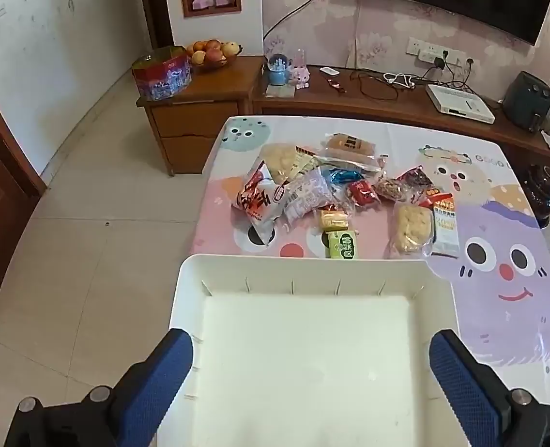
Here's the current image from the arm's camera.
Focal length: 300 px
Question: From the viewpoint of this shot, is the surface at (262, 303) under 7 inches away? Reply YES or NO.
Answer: NO

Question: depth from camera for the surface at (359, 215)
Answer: Looks like 46.3 centimeters.

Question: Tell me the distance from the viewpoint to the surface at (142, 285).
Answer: 112.6 centimeters or so.

